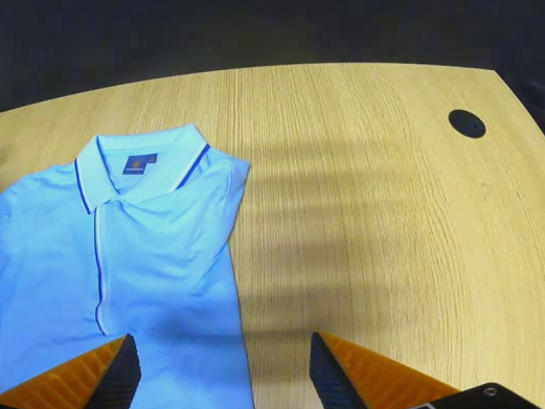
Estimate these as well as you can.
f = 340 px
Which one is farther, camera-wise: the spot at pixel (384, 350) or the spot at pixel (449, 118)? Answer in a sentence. Of the spot at pixel (384, 350) and the spot at pixel (449, 118), the one with the larger depth is the spot at pixel (449, 118).
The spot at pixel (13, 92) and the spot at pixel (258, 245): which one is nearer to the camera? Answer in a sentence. Of the spot at pixel (13, 92) and the spot at pixel (258, 245), the lower depth value goes to the spot at pixel (258, 245).
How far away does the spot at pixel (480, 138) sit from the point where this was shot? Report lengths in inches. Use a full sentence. The distance between the camera and the spot at pixel (480, 138) comes out to 14.9 inches.
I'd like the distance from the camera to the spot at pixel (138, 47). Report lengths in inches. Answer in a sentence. Looking through the camera, the spot at pixel (138, 47) is about 15.6 inches away.
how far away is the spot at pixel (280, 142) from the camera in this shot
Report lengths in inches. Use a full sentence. The distance between the camera and the spot at pixel (280, 142) comes out to 15.1 inches.
